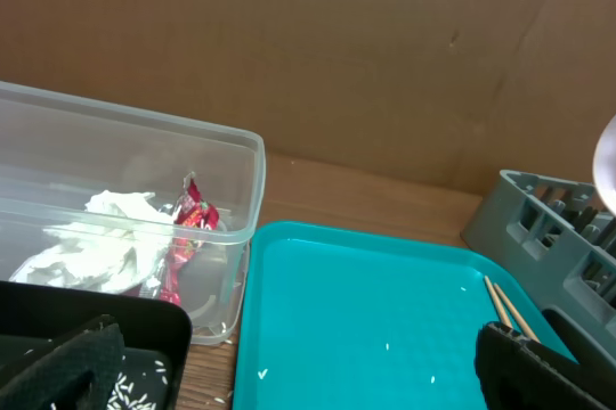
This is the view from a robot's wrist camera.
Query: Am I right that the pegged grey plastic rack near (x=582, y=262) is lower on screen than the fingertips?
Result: No.
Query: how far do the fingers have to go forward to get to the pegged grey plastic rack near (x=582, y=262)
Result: 223 mm.
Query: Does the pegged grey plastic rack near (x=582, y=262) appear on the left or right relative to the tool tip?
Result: Right.
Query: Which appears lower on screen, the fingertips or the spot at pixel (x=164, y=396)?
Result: The spot at pixel (x=164, y=396).
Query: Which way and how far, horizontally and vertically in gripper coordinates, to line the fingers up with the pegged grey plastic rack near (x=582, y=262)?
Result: Right 271 mm, then down 132 mm.
